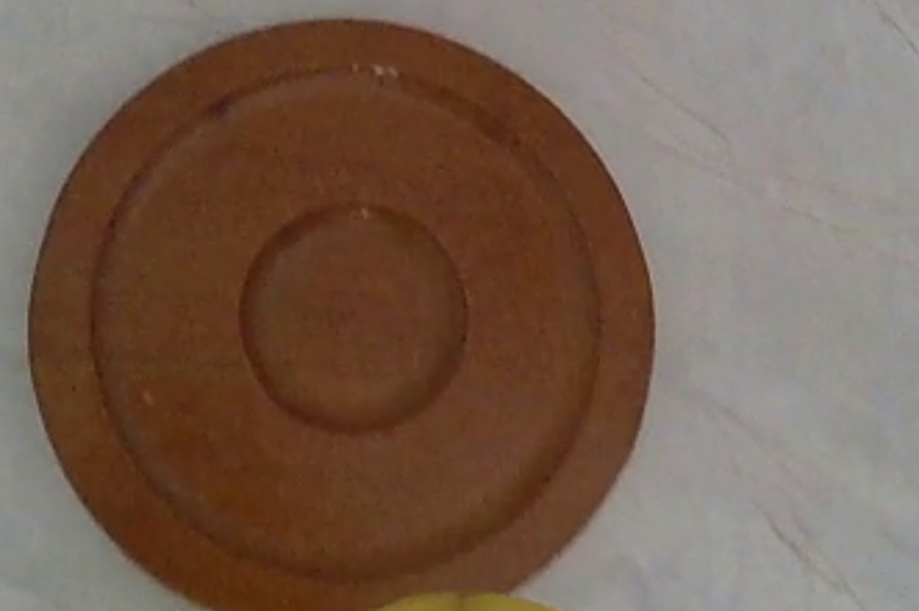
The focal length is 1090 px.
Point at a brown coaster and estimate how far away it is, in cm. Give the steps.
Pixel: (340, 323)
Endpoints: (38, 388), (639, 250)
Apparent size = √((639 − 38)² + (388 − 250)²) = 617 px
Real size ≈ 10.9 cm
Depth = focal length × real size ÷ apparent size = 1090 × 10.9 ÷ 617 = 19.3 cm
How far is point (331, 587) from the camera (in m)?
0.18
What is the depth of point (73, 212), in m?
0.18
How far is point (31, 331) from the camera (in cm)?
17.8
